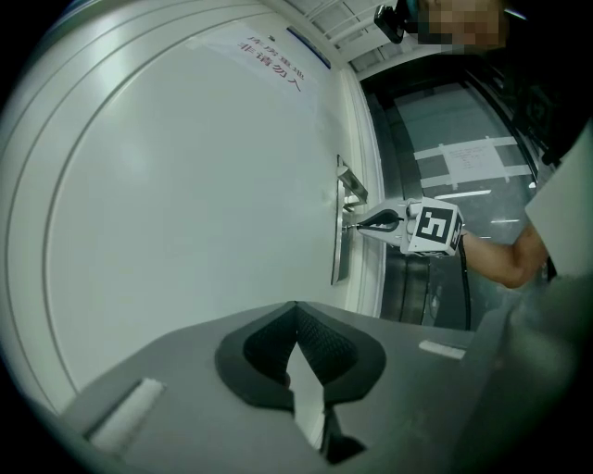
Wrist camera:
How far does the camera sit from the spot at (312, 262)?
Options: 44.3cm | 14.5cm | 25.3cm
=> 25.3cm
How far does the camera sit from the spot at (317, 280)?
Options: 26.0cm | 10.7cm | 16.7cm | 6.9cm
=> 26.0cm
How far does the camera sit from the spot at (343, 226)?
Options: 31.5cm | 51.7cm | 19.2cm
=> 31.5cm
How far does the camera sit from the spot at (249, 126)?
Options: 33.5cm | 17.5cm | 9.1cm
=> 17.5cm
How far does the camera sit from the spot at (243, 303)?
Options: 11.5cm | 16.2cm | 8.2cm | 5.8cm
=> 16.2cm
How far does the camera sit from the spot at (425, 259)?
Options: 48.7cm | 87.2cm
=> 48.7cm
